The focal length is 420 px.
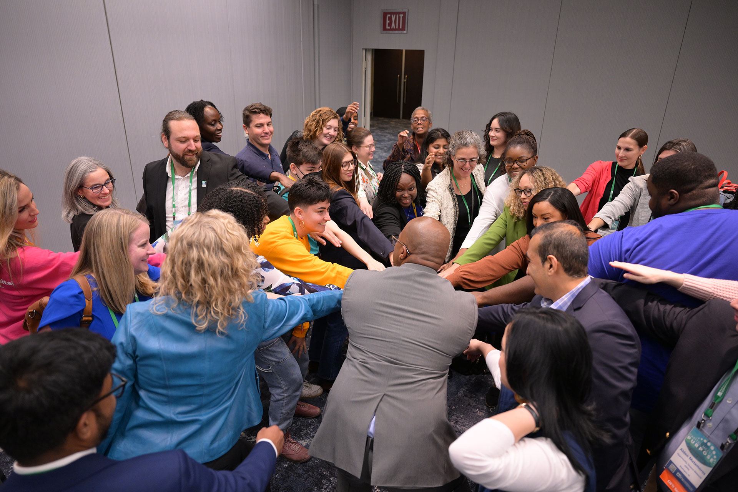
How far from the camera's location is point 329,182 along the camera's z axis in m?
3.10

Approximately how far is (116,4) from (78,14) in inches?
16.7

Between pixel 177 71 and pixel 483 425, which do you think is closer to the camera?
pixel 483 425

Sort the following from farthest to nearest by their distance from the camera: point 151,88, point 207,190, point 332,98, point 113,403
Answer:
point 332,98
point 151,88
point 207,190
point 113,403

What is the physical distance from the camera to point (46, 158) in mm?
4195

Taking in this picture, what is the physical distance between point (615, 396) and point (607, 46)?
6058 millimetres

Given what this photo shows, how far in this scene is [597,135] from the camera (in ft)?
20.5

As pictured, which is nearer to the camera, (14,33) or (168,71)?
(14,33)

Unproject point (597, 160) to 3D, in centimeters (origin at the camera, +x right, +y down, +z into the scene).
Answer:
(349, -131, 641)

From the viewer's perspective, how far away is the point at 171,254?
1456 mm

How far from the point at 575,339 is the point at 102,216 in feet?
5.96

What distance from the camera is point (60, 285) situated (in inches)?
64.6

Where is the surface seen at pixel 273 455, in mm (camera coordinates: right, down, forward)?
(-326, 715, 1431)

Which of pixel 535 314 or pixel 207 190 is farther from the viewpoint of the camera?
pixel 207 190

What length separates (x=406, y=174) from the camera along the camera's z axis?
3.22 meters

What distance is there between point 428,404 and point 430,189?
212cm

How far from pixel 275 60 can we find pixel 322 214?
5.02 meters

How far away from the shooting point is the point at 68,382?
979mm

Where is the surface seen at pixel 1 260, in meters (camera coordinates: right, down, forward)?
(-1.73, 0.07, 1.98)

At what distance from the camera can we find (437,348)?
5.12 ft

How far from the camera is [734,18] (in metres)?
5.17

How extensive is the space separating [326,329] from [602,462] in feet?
6.05

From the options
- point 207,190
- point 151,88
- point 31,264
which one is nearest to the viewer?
point 31,264
